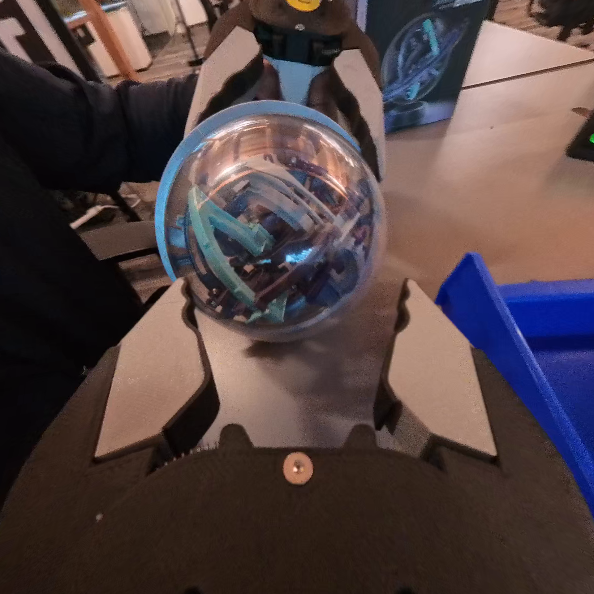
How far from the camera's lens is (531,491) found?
0.165ft

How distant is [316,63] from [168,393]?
245mm

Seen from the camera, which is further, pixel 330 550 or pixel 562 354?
pixel 562 354

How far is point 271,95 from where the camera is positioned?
0.676 ft

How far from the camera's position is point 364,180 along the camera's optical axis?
14.1 centimetres

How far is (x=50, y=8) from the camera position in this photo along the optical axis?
425mm

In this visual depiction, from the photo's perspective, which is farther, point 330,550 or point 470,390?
point 470,390

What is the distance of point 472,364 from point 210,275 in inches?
4.74

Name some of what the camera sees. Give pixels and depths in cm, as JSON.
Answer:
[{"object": "dark sleeve", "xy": [80, 122], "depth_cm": 29.2}, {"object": "desk", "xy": [482, 199], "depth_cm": 30.3}, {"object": "blue bin", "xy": [514, 337], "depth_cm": 10.6}, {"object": "dark printed box", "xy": [421, 64], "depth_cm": 35.8}]

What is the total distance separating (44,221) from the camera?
0.258 meters

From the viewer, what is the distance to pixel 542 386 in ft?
0.309

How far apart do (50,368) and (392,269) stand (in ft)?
1.179

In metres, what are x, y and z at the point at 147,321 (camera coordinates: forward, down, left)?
(0.094, 0.009, 0.057)

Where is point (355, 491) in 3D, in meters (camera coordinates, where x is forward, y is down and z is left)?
(0.047, 0.036, -0.011)

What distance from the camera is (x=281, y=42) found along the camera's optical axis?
18.2cm

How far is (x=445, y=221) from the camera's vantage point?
29.1 cm

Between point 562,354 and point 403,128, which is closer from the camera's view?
point 562,354

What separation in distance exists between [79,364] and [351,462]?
1.141 feet
